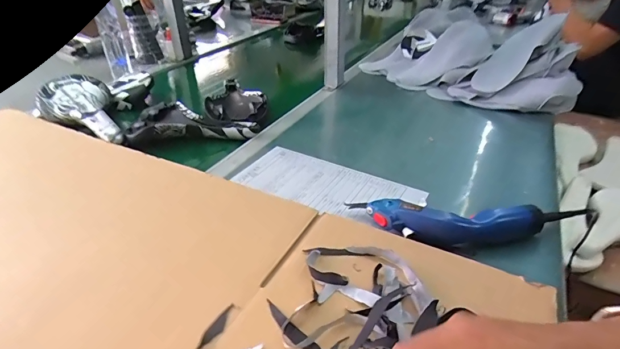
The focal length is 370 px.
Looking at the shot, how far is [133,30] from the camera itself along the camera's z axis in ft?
3.714

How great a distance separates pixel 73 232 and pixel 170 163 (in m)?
0.178

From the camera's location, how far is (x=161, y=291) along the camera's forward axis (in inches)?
16.60

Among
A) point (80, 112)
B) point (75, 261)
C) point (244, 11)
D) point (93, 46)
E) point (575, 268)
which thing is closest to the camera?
point (75, 261)

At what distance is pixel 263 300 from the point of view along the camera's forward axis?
0.400 meters

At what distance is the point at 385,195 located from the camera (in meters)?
0.608

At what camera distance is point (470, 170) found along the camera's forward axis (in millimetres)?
926

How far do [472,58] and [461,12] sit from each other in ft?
0.545

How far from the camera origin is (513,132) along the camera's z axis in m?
0.844

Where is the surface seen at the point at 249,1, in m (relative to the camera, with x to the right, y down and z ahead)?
(-0.320, -0.912, 1.945)

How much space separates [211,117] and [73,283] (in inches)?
17.18

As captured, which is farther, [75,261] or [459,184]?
[459,184]

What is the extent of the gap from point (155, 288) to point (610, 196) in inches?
37.11

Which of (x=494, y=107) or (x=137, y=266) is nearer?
(x=137, y=266)

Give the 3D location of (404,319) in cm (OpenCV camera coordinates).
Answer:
(9.7, 14.9, 37.8)

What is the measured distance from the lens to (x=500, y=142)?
0.857 metres

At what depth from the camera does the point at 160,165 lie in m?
0.627

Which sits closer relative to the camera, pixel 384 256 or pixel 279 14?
pixel 384 256

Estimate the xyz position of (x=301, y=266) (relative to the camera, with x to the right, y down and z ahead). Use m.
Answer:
(-0.010, 0.109, 0.437)

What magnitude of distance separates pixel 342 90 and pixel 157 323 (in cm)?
76.1

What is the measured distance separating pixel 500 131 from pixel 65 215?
87.1 cm

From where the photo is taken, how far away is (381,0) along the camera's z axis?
2339mm

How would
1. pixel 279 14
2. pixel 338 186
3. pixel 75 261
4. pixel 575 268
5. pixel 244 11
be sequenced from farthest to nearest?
pixel 244 11
pixel 279 14
pixel 575 268
pixel 338 186
pixel 75 261
